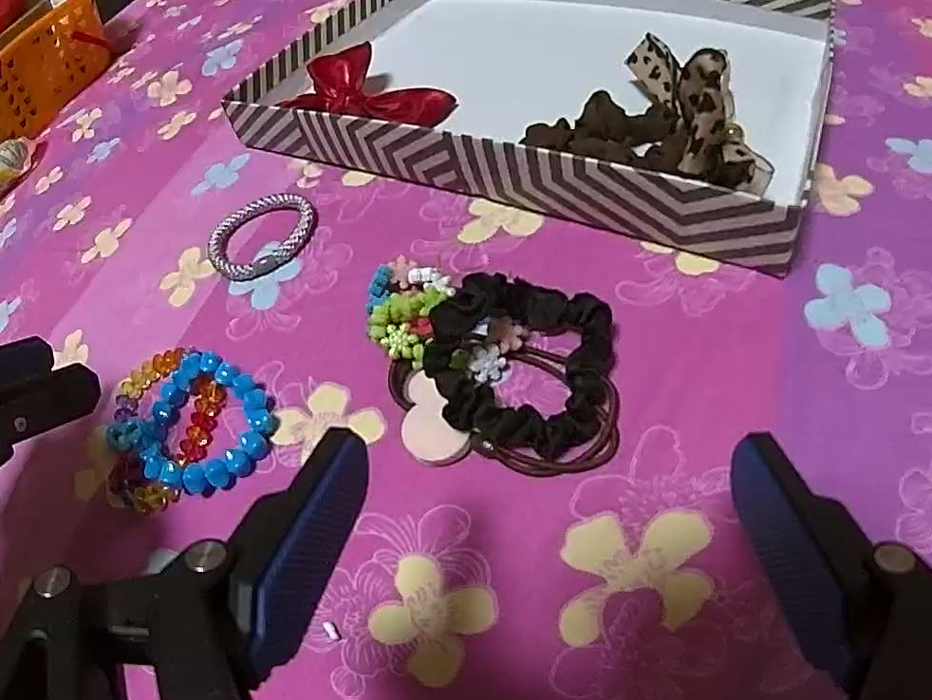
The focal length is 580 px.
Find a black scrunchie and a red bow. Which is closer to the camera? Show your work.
Black scrunchie: pixel (473, 407), depth ≈ 17.5 cm
Red bow: pixel (335, 73), depth ≈ 32.4 cm
Compare the depths: 17.5 < 32.4
Closer to the camera: black scrunchie
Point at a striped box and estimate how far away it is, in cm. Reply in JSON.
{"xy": [673, 211], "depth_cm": 21.1}
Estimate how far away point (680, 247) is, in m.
0.225
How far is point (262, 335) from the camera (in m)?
0.226
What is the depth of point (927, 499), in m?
0.146
